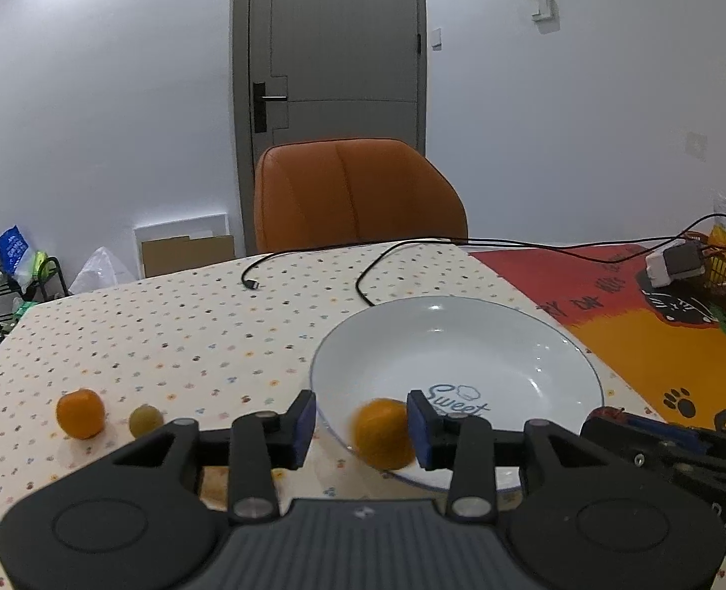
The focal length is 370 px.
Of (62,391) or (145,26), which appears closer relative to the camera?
(62,391)

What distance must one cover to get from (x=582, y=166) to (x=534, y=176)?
214 millimetres

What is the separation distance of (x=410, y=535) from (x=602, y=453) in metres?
0.053

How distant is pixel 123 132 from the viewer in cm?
129.4

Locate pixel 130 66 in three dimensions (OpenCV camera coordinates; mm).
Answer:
(-1020, -1020, 1170)

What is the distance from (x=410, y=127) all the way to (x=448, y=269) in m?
1.420

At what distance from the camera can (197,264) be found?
158.6 centimetres

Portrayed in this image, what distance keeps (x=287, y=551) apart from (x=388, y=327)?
0.269m

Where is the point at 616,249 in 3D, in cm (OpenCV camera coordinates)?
(49.3, -9.3, 60.2)

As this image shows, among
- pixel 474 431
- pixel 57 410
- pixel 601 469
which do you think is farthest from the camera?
pixel 57 410

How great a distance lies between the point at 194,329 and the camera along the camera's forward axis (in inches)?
14.16

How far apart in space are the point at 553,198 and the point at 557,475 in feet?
3.666

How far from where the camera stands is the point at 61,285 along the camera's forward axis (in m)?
1.424

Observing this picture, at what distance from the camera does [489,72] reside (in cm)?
112.9

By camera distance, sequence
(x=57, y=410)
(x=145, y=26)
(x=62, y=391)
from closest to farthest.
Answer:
(x=57, y=410)
(x=62, y=391)
(x=145, y=26)

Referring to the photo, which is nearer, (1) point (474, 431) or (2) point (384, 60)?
(1) point (474, 431)

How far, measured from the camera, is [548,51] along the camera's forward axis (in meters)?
0.825

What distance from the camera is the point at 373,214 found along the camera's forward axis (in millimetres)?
756

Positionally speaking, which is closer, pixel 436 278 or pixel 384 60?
pixel 436 278

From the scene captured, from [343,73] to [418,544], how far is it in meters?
1.776

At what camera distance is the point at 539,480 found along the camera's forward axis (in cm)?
6.7

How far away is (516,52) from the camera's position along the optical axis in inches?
37.77

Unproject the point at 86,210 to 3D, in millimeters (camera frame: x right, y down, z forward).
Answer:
(-1300, -412, 1369)
